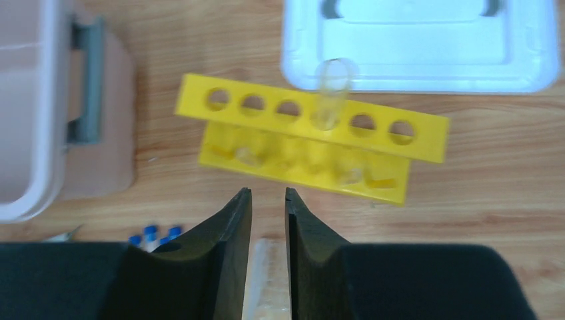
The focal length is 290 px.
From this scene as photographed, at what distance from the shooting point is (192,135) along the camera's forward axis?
34.4 cm

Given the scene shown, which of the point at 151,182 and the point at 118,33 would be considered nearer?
the point at 151,182

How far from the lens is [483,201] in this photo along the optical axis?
1.000ft

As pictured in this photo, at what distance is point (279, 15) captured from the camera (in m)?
0.353

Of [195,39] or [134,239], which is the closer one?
[134,239]

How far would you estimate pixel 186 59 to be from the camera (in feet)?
1.174

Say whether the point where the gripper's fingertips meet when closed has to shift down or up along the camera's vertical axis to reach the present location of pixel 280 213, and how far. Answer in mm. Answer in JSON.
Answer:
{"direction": "down", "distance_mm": 43}

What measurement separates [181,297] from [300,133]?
197 mm

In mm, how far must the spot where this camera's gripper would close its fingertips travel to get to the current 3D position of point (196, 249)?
79

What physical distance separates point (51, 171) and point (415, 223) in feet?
1.090

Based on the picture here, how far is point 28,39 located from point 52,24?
0.158 meters

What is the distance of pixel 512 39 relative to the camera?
1.048 ft

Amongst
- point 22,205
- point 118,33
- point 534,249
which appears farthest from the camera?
point 118,33

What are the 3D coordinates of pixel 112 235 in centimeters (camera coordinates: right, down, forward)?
(-19.9, 9.1, 33.8)

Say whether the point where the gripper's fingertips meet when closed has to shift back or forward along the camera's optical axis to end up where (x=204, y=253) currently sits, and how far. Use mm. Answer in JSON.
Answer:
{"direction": "back", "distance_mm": 81}

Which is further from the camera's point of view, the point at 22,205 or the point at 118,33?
the point at 118,33

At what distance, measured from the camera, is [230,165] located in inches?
12.64

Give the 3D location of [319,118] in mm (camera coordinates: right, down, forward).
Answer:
(33, -33, 236)

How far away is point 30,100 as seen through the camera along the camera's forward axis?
367mm

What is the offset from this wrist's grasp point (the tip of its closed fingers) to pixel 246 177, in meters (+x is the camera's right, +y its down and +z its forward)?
(-0.033, 0.002, 0.183)

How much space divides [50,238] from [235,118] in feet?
0.950

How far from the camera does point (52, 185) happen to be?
20.1 centimetres

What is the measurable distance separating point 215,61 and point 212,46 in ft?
0.067

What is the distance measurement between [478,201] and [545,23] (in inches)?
8.39

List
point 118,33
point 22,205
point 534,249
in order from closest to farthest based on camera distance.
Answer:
point 22,205 < point 534,249 < point 118,33

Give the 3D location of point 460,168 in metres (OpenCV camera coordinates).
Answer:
(0.197, 0.011, 0.311)

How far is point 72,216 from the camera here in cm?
34.6
